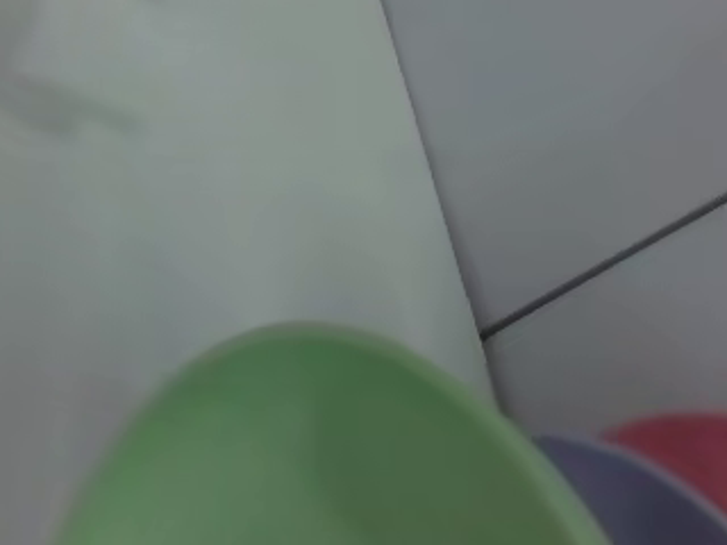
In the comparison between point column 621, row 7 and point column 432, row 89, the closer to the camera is point column 621, row 7.
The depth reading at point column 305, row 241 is 54 cm.
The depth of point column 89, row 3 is 53 cm.
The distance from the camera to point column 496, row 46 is 58 cm.
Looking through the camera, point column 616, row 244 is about 53 cm away.
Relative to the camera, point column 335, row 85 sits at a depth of 59 cm.
